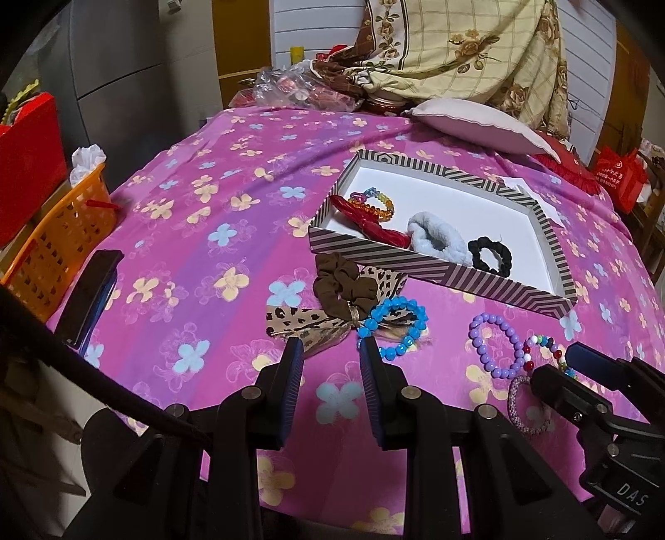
Who is nearer to the camera, the surface at x=483, y=112 or the leopard-print bow near x=291, y=322? Answer: the leopard-print bow near x=291, y=322
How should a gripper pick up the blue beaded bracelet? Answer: Pinch the beads gently, without pulling
in the picture how much farther away the striped tray near x=457, y=276 is than the surface at x=366, y=460
A rough figure will do. Don't use digits. Answer: eight centimetres
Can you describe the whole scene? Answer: A table covered with a bright floral cloth holds a shallow striped box with a few hair ties and a bracelet inside, while more bracelets and a spotted bow lie outside it. Black gripper jaws reach in from the bottom, and a dark phone-like object rests near the left edge. Behind are a pillow, a patterned cloth and plastic-wrapped items, with an orange basket off to the left.
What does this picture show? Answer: A two-fingered gripper reaches over a table with a pink and purple floral cloth, where bracelets and hair accessories lie in and around a shallow box.
